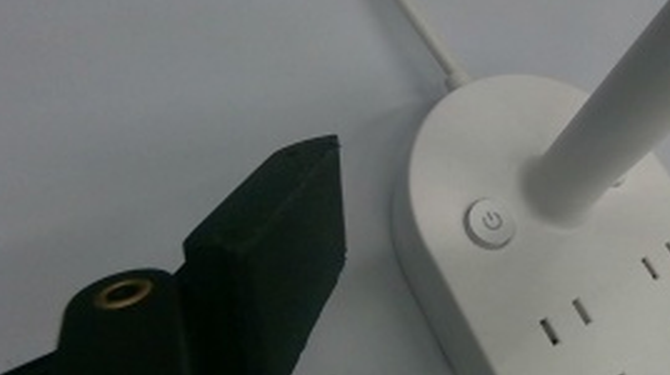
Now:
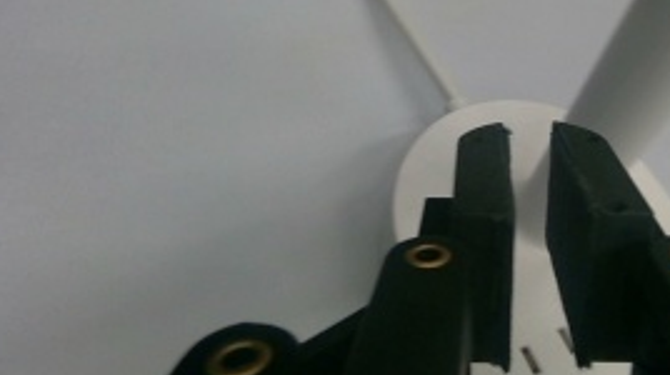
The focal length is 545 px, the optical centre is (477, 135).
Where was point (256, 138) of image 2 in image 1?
[254, 116]
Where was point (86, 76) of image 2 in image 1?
[63, 51]
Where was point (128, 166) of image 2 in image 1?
[123, 149]
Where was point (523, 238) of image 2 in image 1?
[535, 216]
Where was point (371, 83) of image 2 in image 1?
[365, 54]
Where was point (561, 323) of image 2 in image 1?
[575, 295]
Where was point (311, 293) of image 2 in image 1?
hidden
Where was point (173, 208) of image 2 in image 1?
[177, 193]
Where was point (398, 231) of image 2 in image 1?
[416, 214]
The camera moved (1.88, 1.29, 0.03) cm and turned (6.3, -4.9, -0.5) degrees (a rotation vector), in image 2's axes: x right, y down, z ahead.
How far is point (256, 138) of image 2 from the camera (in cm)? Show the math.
Match in image 1: (254, 116)
Lens distortion: small
With the camera's turn undone = (254, 116) rotated by (-6.3, 4.9, 0.5) degrees = (306, 174)
Shift in x = 306 - 256 = 50 px
Pixels from centre = 306 - 477 = -171 px
Depth = (focal length * move right - pixels from centre * move ahead) / shift = (545 * 1.88 - (-171) * 0.03) / 50 = (1024.6 - (-5.13)) / 50 = 1029.73 / 50 = 20.6 cm
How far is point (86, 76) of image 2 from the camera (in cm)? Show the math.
Match in image 1: (63, 51)
Lens distortion: small
With the camera's turn undone = (63, 51) rotated by (-6.3, 4.9, 0.5) degrees = (136, 111)
Shift in x = 136 - 86 = 50 px
Pixels from centre = 136 - 477 = -341 px
Depth = (focal length * move right - pixels from centre * move ahead) / shift = (545 * 1.88 - (-341) * 0.03) / 50 = (1024.6 - (-10.23)) / 50 = 1034.83 / 50 = 20.7 cm
